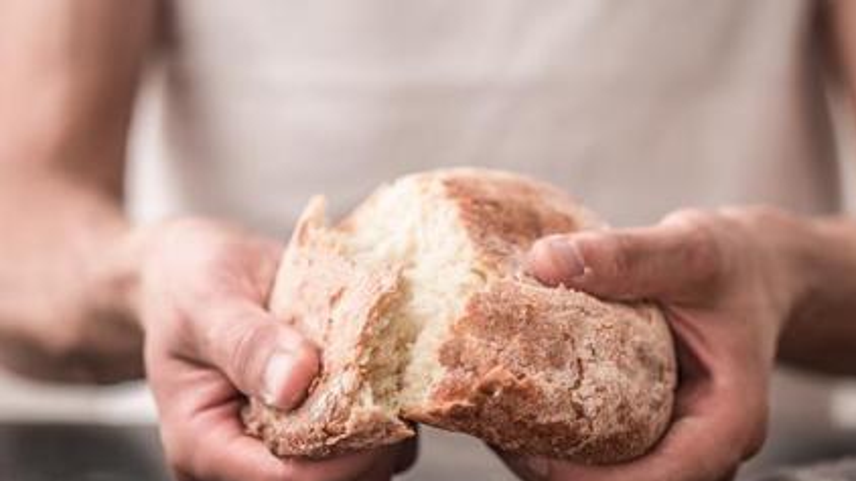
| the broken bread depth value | 0.860 metres |
